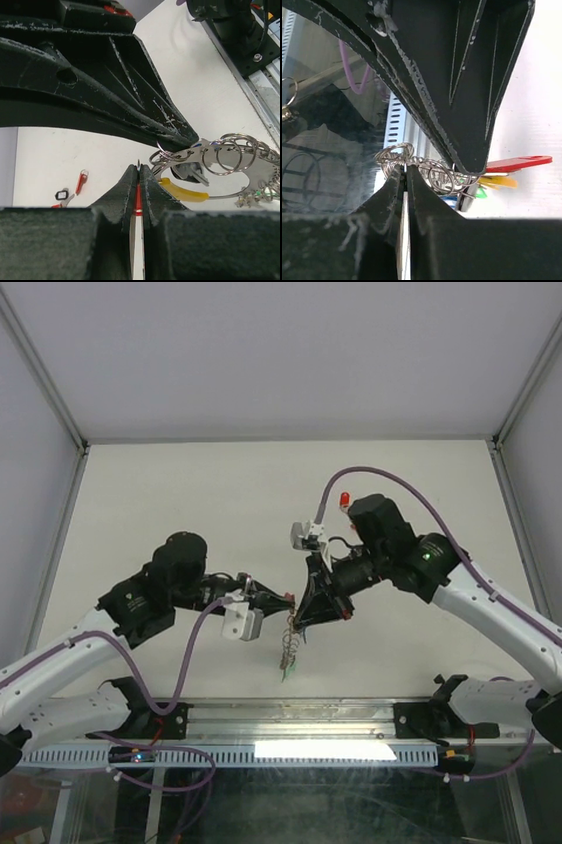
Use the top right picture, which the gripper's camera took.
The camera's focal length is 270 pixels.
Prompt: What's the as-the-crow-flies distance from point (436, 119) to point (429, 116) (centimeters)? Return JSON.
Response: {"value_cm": 0.3}

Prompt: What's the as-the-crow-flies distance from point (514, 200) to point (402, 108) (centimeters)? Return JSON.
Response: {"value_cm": 23.4}

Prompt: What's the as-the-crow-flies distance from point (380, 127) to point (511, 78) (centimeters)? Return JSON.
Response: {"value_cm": 23.1}

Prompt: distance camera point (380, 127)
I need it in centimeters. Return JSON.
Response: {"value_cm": 47.3}

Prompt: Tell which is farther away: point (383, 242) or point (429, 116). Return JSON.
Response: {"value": "point (429, 116)"}

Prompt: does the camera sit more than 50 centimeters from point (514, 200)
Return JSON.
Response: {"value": false}

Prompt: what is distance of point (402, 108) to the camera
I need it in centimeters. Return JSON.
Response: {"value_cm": 46.3}

